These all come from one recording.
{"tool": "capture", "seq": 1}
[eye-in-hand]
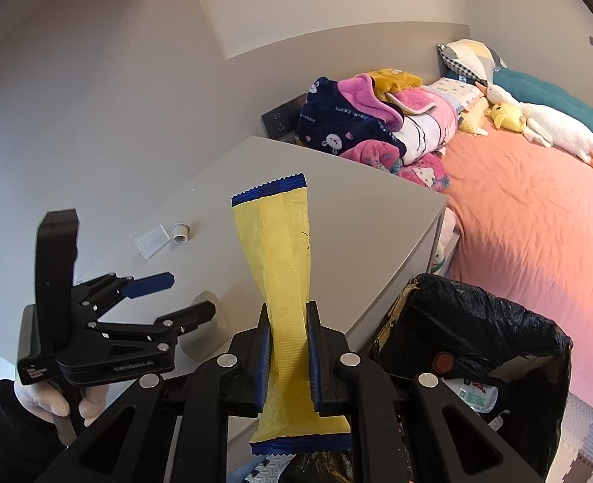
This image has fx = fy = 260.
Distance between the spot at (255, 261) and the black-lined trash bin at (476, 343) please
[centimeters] Best guess: 42.4 centimetres.
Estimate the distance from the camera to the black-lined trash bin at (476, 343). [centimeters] Depth: 33.5 centimetres.
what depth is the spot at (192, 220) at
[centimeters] I'd estimate 43.3 centimetres.
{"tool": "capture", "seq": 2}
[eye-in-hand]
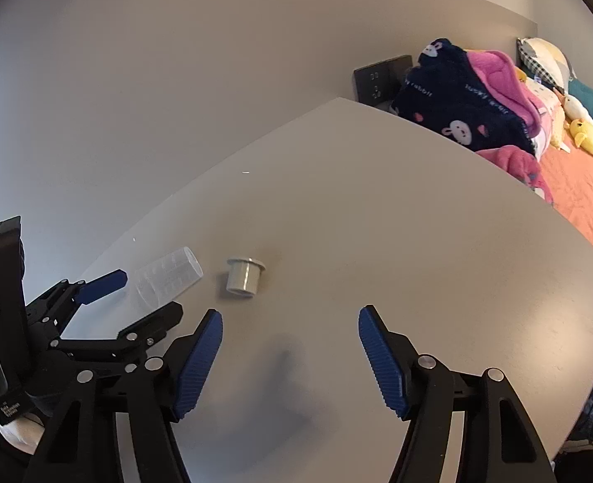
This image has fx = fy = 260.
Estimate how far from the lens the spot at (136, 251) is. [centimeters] That's 27.5 centimetres.
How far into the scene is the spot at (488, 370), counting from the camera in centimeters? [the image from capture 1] About 35.6 centimetres from the camera.
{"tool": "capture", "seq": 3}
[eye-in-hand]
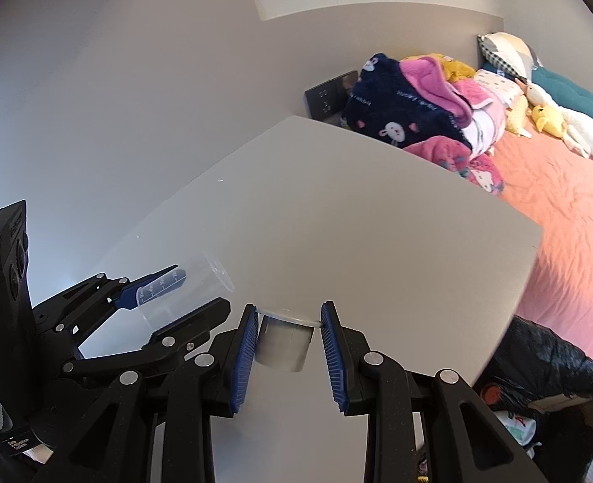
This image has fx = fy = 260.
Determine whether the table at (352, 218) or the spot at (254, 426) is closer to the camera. It's the spot at (254, 426).
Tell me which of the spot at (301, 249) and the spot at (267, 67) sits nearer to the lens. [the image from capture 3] Going with the spot at (301, 249).
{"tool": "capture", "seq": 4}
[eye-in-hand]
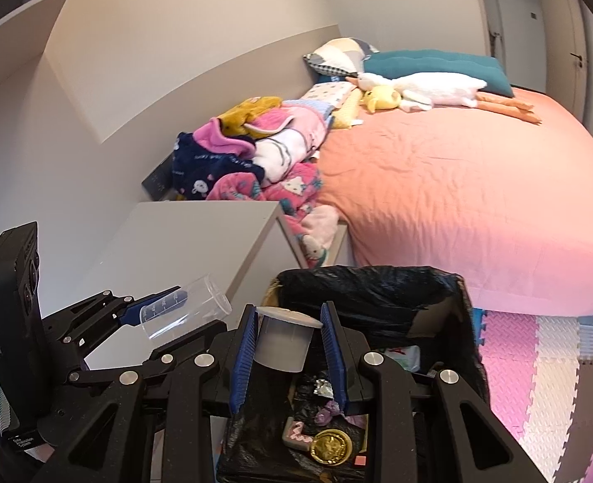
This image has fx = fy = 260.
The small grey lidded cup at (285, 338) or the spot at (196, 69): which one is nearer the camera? The small grey lidded cup at (285, 338) is closest.
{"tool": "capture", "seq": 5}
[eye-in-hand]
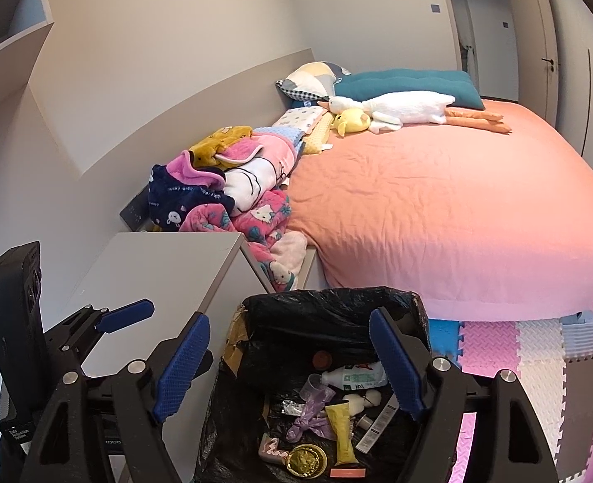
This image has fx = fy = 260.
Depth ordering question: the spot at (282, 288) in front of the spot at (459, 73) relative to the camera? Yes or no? Yes.
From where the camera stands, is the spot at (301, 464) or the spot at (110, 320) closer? the spot at (110, 320)
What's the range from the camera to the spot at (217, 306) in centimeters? I'd estimate 39.2 centimetres.
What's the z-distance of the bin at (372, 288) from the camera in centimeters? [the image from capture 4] 39.2 centimetres from the camera.
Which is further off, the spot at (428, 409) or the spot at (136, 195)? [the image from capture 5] The spot at (136, 195) is the more distant one.
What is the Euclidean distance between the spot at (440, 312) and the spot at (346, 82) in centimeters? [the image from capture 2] Estimated: 38.1 centimetres.
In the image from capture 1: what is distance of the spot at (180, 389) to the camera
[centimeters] About 6.6 centimetres.
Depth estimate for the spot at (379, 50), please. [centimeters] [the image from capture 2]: Close to 35.2 centimetres.
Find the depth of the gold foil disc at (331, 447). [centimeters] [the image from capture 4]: Depth: 34.3 centimetres.
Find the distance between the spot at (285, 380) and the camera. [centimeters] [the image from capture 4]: Depth: 44.5 centimetres.
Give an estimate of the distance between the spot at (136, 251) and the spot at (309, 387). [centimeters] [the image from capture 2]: Estimated: 25.8 centimetres.
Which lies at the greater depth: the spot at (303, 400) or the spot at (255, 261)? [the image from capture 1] It would be the spot at (255, 261).
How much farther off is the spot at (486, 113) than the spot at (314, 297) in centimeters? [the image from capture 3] 26.6 centimetres, approximately.
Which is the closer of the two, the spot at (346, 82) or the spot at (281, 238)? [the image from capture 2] The spot at (281, 238) is nearer the lens.
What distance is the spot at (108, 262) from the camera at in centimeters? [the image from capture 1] Its depth is about 43.4 centimetres.
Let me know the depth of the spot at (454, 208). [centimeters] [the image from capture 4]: It's 65.5 centimetres away.
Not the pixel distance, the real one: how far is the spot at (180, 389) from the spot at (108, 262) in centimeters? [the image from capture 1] I get 51.7 centimetres.
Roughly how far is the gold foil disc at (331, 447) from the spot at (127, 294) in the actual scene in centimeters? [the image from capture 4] Around 46.6 centimetres, point to point.
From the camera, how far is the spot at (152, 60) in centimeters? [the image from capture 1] 36.0 centimetres, roughly.
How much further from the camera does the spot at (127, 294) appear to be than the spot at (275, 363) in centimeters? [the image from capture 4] It's 28.3 centimetres farther away.
